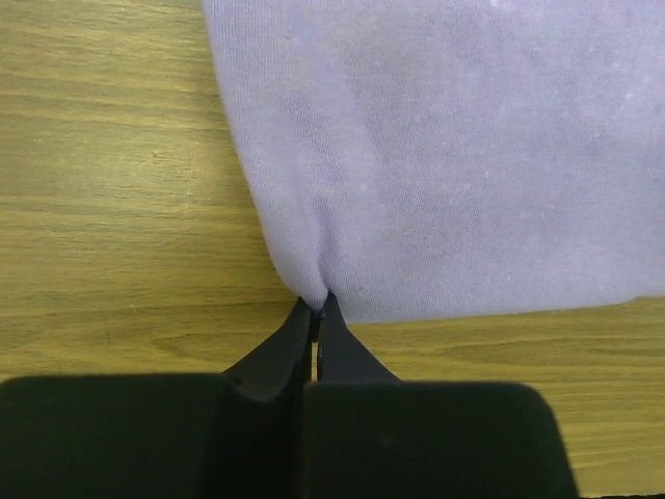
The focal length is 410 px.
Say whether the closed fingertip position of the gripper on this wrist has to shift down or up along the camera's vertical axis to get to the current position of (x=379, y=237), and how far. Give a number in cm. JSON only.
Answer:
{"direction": "up", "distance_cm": 2.4}

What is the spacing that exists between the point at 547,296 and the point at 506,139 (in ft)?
0.220

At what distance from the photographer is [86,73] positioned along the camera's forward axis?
10.9 centimetres

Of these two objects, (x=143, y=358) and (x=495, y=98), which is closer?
(x=495, y=98)

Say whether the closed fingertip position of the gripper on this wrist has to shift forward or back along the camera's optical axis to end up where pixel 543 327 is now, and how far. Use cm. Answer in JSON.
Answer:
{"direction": "forward", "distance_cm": 2.6}

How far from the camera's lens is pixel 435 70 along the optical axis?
0.381ft

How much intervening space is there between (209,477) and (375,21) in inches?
4.45

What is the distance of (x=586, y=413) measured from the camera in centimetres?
20.6

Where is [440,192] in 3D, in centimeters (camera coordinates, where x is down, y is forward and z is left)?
(-2.0, 13.4, -3.4)

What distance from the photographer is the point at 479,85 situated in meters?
0.120

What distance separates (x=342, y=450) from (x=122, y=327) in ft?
0.464

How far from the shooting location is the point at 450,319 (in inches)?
6.52

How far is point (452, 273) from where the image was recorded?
0.147 meters

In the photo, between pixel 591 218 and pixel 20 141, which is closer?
pixel 20 141

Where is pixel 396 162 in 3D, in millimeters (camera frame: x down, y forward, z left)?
(-29, 128, -19)

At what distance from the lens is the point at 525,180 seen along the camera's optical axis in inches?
5.30

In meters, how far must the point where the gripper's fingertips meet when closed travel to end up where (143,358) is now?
0.070

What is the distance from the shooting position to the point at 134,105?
11.4 cm

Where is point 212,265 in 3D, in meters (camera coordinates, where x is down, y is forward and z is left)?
(0.004, 0.141, 0.042)

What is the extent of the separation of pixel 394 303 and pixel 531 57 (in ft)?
0.293

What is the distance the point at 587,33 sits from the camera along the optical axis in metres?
0.117

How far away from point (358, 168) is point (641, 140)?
0.311 ft

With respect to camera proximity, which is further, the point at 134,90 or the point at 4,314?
the point at 4,314

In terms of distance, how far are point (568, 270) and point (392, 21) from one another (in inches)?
4.30

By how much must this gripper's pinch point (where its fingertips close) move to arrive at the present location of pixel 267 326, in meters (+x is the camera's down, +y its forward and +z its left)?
(0.009, 0.006, 0.019)
